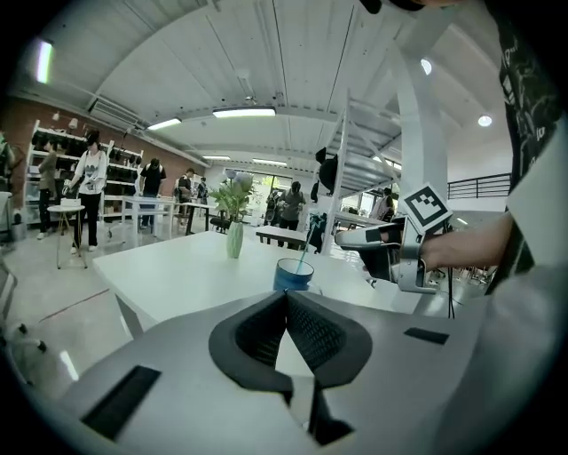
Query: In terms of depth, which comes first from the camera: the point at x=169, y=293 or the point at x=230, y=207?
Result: point at x=169, y=293
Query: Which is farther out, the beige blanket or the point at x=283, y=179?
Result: Not found
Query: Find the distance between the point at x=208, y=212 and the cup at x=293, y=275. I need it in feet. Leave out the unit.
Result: 11
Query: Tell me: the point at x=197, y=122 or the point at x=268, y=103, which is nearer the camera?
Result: point at x=268, y=103
